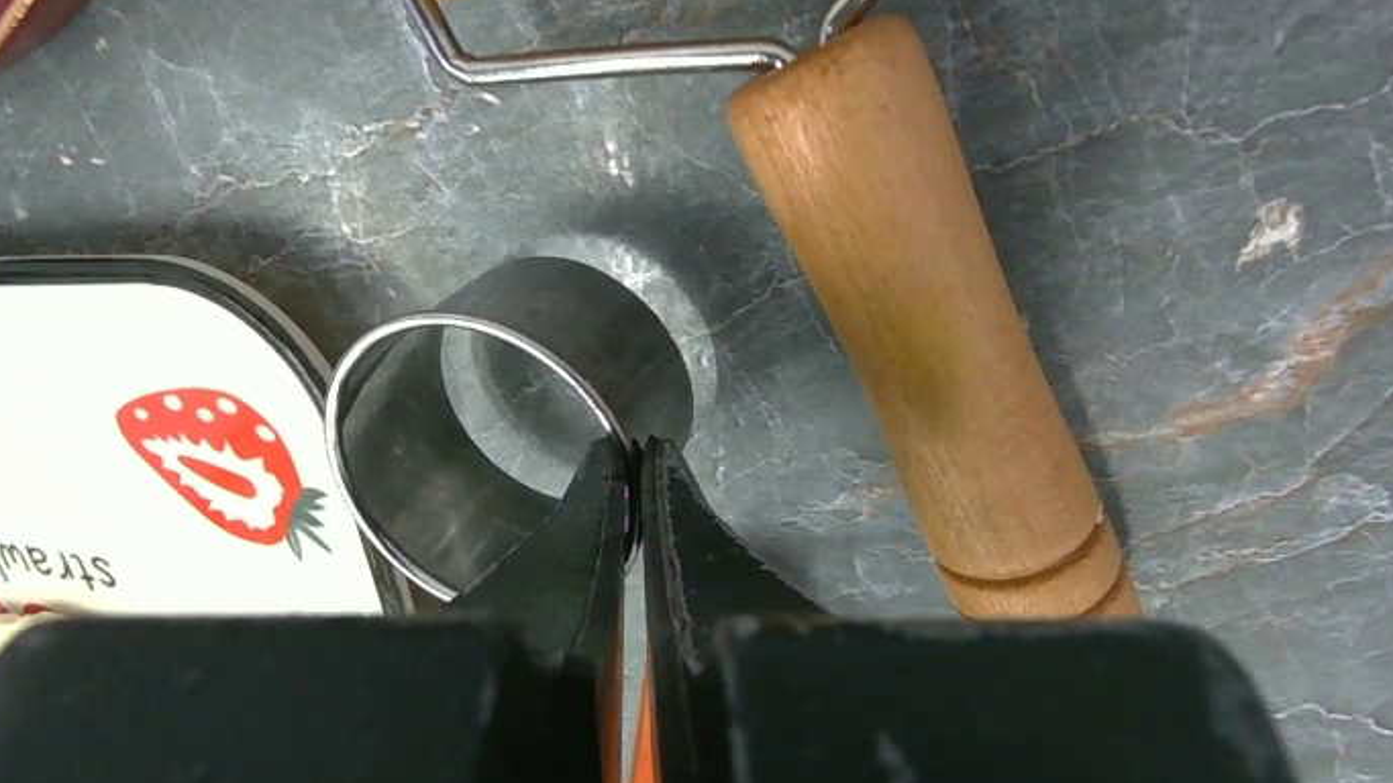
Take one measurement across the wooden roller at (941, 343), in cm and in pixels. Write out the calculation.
Actual span ≈ 2.4 cm
Edges: (861, 377), (1015, 312)
Span in pixels = √((1015 - 861)² + (377 - 312)²) = 167 px
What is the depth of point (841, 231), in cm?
12.1
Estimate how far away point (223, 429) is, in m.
0.226
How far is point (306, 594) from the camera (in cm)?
24.3
